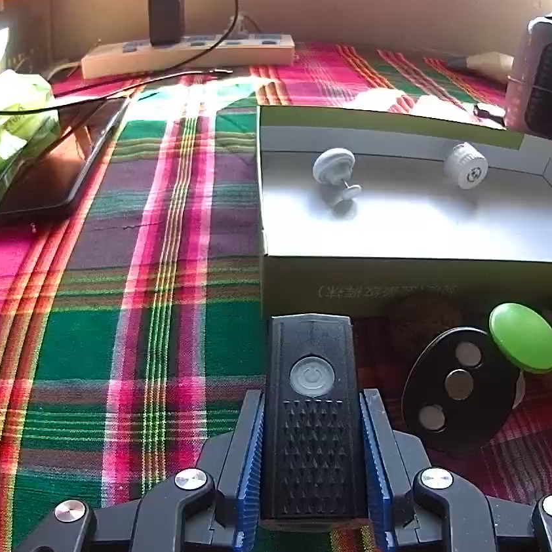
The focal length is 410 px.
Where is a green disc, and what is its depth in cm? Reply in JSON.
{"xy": [524, 337], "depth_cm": 13.7}
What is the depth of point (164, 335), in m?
0.158
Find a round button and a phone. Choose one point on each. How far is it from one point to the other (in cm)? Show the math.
Round button: at (309, 375), depth ~ 11.3 cm
Phone: at (40, 185), depth ~ 20.8 cm
Difference across the image ~ 19.6 cm
Depth difference = 20.8 - 11.3 = 9.5 cm
Straight-line distance = sqrt(difference across the image**2 + depth difference**2) = sqrt(19.6**2 + 9.5**2) = 21.8 cm
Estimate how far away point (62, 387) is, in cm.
13.6
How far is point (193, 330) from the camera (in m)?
0.162
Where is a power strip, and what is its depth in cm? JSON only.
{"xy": [251, 50], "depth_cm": 38.7}
